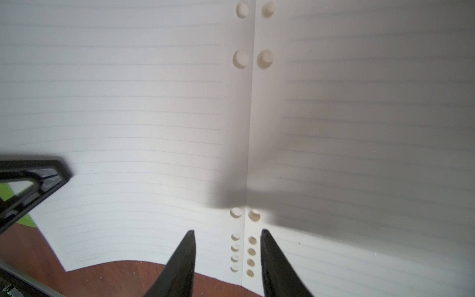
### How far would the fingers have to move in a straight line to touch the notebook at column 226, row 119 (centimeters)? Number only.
6.5

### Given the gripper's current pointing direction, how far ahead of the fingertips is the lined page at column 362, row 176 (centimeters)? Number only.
0.5

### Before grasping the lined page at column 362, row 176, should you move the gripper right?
yes

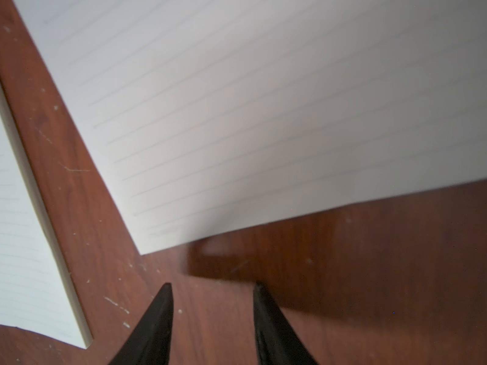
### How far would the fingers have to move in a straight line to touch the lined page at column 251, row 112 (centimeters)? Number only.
7.8

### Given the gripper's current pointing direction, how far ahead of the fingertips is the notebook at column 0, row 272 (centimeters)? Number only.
4.4

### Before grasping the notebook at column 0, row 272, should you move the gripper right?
no

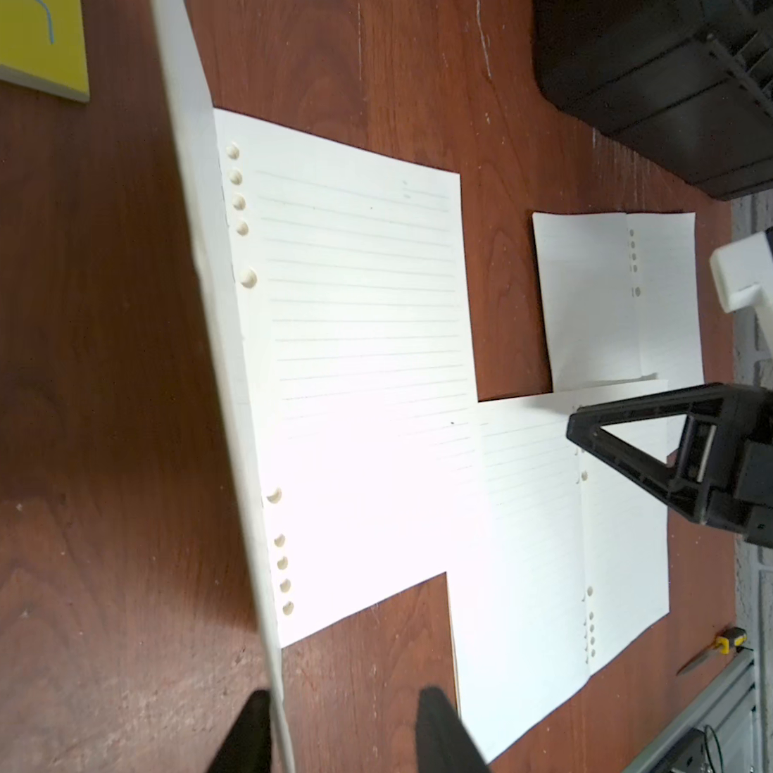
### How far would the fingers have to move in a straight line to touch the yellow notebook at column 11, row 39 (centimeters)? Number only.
20.7

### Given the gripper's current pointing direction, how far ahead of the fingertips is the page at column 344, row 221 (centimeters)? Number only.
18.6

